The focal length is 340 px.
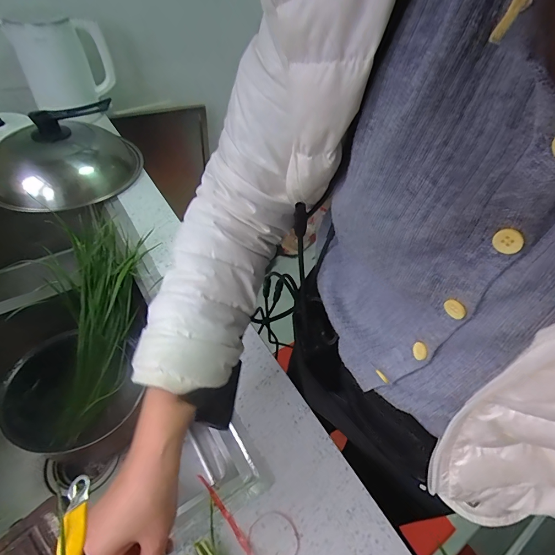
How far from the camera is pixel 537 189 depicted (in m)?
0.15

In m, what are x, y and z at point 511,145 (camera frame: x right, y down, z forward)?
(0.110, -0.062, 0.161)

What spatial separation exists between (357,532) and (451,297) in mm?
312

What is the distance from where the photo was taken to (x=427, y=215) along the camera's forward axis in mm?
185

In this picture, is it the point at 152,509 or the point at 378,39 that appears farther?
the point at 152,509

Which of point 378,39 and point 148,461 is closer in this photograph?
point 378,39

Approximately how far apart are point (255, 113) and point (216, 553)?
418 mm

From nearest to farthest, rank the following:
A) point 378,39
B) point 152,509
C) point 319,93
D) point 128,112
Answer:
point 378,39, point 319,93, point 152,509, point 128,112

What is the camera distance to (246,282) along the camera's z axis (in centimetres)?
32.3

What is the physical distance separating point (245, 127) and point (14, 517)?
657 millimetres

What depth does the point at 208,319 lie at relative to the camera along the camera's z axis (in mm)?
299

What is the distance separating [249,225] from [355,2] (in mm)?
191

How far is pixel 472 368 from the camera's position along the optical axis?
21.1cm

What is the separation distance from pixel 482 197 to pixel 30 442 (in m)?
0.67

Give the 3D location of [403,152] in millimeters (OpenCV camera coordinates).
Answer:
(69, -68, 187)

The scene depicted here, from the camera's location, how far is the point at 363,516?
0.38 meters

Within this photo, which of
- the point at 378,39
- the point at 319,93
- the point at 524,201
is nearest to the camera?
the point at 524,201

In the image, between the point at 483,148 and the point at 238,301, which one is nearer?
the point at 483,148

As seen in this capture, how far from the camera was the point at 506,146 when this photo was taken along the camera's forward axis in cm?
16.2

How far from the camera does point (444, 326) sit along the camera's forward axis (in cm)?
21.7

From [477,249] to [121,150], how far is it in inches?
35.17

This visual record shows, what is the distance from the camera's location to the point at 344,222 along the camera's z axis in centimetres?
24.8

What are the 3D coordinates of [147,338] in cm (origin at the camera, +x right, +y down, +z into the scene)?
(-11.4, 5.4, 30.2)
